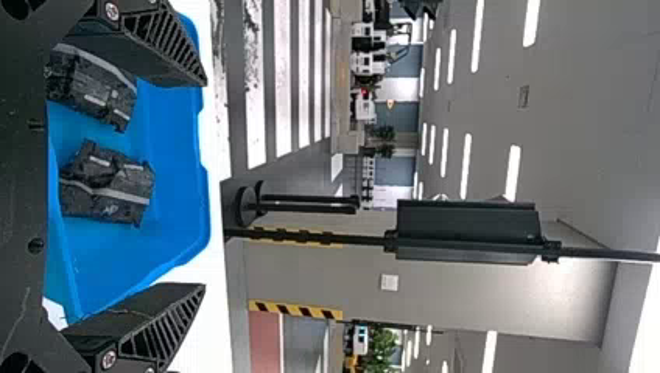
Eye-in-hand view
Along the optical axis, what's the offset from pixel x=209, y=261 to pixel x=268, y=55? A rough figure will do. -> 2.4 meters
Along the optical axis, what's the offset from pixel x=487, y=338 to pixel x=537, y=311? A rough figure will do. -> -2.3 meters
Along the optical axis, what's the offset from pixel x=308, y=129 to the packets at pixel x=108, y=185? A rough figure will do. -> -4.4 meters
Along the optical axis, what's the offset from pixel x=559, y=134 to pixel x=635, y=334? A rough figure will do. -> -1.0 meters
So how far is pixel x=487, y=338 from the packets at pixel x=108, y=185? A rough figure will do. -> 5.5 meters
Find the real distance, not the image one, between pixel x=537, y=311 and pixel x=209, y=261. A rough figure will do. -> 2.6 meters
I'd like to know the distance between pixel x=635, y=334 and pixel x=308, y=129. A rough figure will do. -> 3.9 meters
